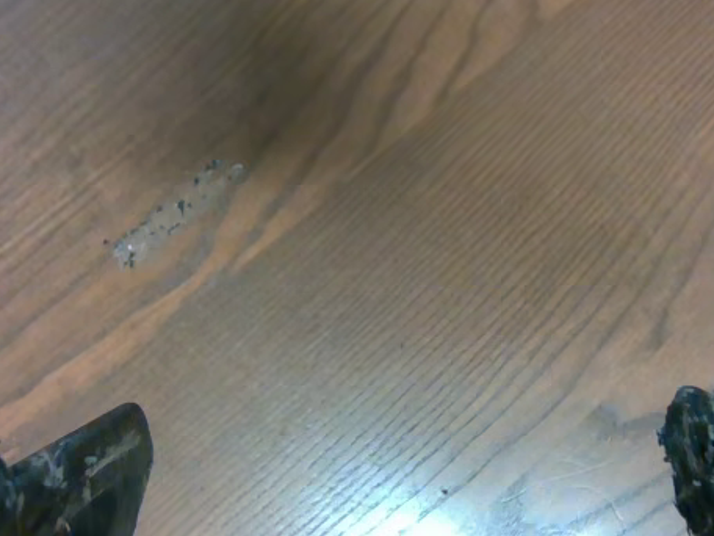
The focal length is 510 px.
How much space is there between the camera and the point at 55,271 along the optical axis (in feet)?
0.911

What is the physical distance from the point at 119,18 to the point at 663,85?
308 mm

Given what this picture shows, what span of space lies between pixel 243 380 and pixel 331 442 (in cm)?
5.6

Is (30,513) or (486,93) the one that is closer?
(30,513)

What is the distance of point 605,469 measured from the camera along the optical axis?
263 mm

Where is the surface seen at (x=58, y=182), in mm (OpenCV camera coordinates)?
(-158, -45, 281)

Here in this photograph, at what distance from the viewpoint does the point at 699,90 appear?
0.277 m

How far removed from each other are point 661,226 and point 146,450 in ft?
0.911

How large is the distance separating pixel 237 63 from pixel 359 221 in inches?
4.36

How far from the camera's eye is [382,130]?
11.01 inches

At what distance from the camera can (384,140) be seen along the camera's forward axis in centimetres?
27.9

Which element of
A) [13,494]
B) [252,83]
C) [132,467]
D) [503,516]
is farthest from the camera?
[252,83]

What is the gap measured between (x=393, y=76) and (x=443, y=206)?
0.078 m

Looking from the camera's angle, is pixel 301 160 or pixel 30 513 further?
pixel 301 160

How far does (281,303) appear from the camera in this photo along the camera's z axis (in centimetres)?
27.4

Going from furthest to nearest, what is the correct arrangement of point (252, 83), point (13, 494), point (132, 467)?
point (252, 83) → point (132, 467) → point (13, 494)

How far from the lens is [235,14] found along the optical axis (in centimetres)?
28.6

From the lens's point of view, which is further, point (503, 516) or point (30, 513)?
point (503, 516)

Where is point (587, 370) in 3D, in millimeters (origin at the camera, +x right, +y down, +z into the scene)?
(125, 56, 266)

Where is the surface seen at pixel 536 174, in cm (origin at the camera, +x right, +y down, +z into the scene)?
(10.0, -5.2, 27.5)

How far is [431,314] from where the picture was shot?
0.890 ft

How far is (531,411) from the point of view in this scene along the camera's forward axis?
0.872 feet

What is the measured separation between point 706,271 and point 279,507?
0.869ft
